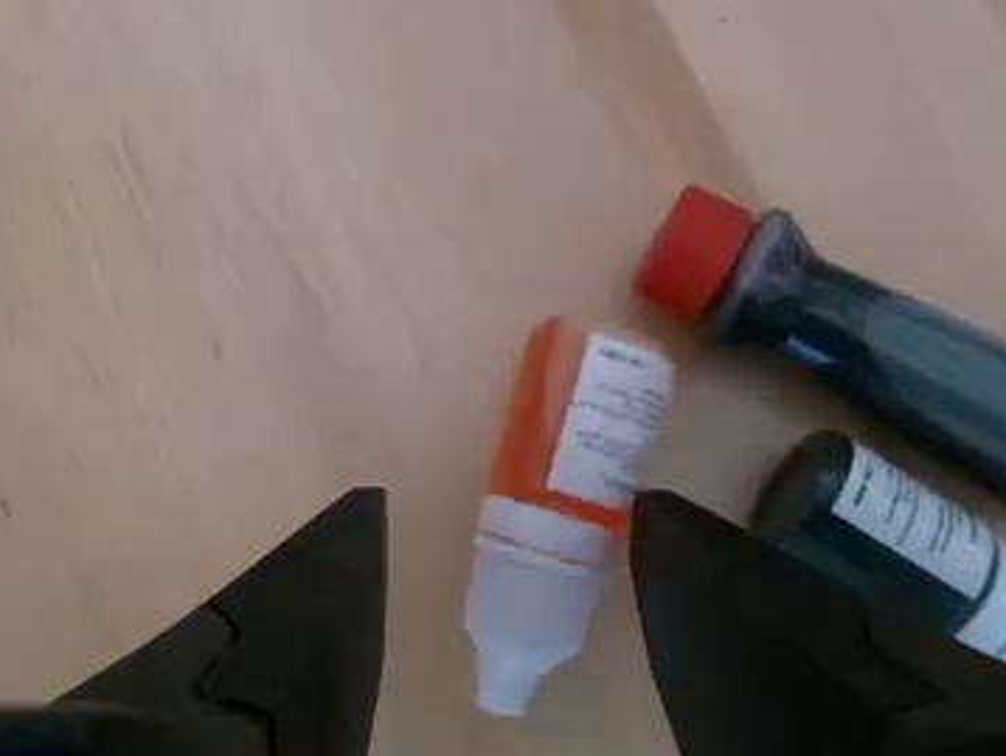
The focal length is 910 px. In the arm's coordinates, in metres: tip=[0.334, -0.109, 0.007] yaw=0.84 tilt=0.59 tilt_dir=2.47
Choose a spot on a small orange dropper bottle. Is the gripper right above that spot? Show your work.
Small orange dropper bottle: pixel (560, 498)
Spot straight below the gripper: (515, 537)
Gap right in the image: about 0.006 m
Gap up in the image: about 0.004 m
Image right, in the arm's axes = (cos(yaw), sin(yaw)) = (cos(0.84), sin(0.84)) = (0.667, 0.745)
Image up, in the arm's axes = (-sin(yaw), cos(yaw)) = (-0.745, 0.667)
Move = gap right * image right + gap up * image up = 0.006 * (0.667, 0.745) + 0.004 * (-0.745, 0.667) = (0.001, 0.007) m
Goal = tip + move = (0.334, -0.109) + (0.001, 0.007) = (0.335, -0.102) m
Distance to move = sqrt(0.001^2 + 0.007^2) = 0.007 m
Lined up (within 0.02 m)? 0.007 < 0.02, so yes
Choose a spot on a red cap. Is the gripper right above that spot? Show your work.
Red cap: pixel (695, 254)
Spot straight below the gripper: (515, 537)
Gap right in the image: about 0.024 m
Gap up in the image: about 0.035 m
Image right, in the arm's axes = (cos(yaw), sin(yaw)) = (cos(0.84), sin(0.84)) = (0.667, 0.745)
Image up, in the arm's axes = (-sin(yaw), cos(yaw)) = (-0.745, 0.667)
Move = gap right * image right + gap up * image up = 0.024 * (0.667, 0.745) + 0.035 * (-0.745, 0.667) = (-0.010, 0.041) m
Goal = tip + move = (0.334, -0.109) + (-0.010, 0.041) = (0.324, -0.068) m
Distance to move = sqrt((-0.010)^2 + 0.041^2) = 0.042 m
Lined up (within 0.02 m)? 0.042 >= 0.02, so no
